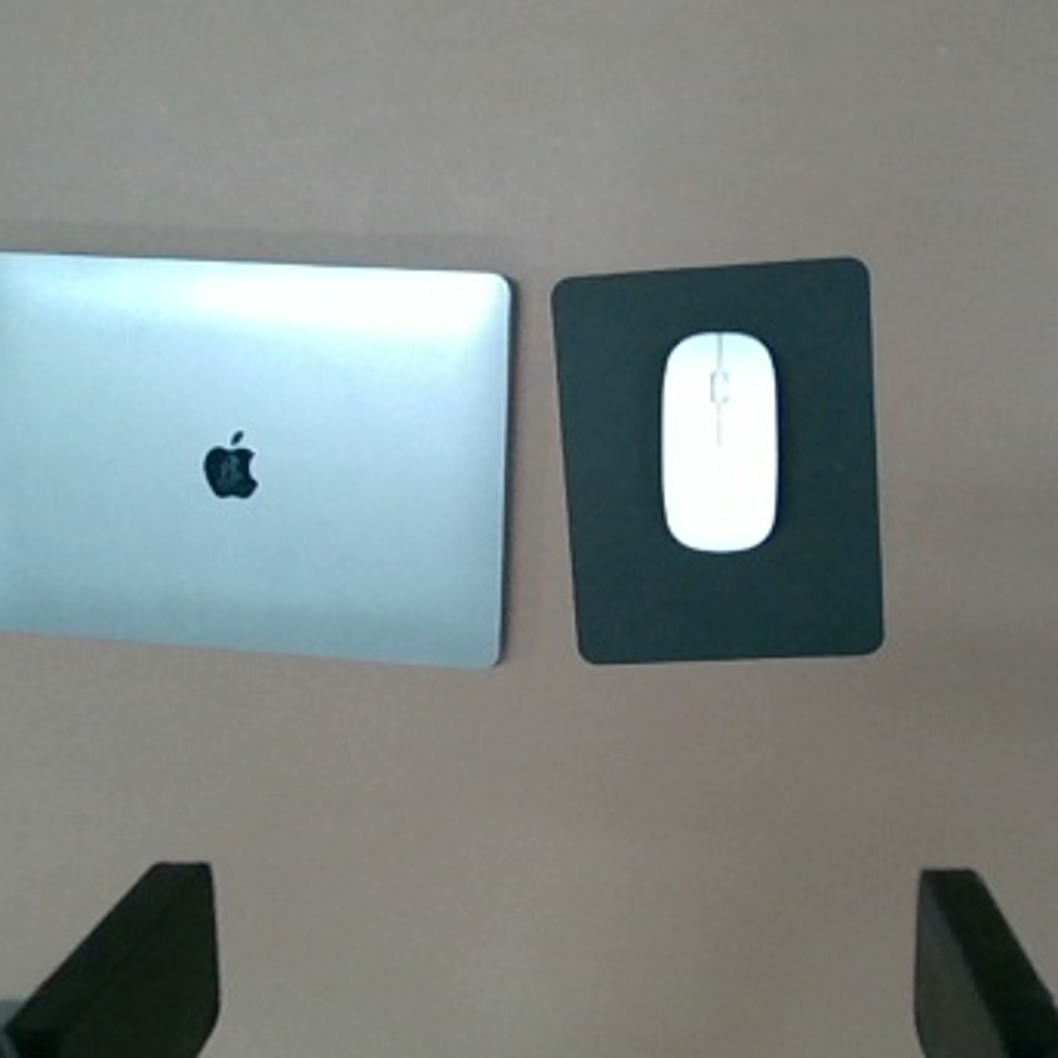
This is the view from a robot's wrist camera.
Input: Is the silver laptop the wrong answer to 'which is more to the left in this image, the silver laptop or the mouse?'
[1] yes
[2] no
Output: [2] no
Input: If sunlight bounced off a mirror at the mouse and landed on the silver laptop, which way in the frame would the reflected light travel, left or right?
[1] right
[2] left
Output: [2] left
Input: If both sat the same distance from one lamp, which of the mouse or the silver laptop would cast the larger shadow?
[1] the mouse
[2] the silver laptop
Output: [2] the silver laptop
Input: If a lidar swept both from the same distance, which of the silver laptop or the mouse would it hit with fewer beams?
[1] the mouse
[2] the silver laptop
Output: [1] the mouse
